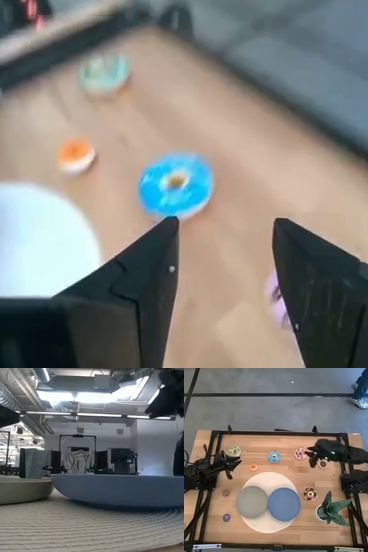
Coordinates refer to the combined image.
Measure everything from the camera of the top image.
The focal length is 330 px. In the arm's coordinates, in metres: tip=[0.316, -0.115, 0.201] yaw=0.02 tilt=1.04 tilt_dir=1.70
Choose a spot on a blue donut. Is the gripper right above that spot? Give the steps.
Blue donut: pixel (176, 186)
Where the gripper would land: (254, 365)
Error right in the picture ≈ -0.067 m
Error up in the picture ≈ 0.174 m
Picture right, in the arm's axes = (cos(yaw), sin(yaw)) = (cos(0.02), sin(0.02)) = (1.000, 0.020)
Picture up, in the arm's axes = (-sin(yaw), cos(yaw)) = (-0.020, 1.000)
Move = error right * picture right + error up * picture up = -0.067 * (1.000, 0.020) + 0.174 * (-0.020, 1.000) = (-0.070, 0.173) m
Target = tip + move = (0.316, -0.115) + (-0.070, 0.173) = (0.246, 0.058) m
Distance to move = sqrt((-0.070)^2 + 0.173^2) = 0.187 m
Lined up (within 0.02 m)? 0.187 >= 0.02, so no
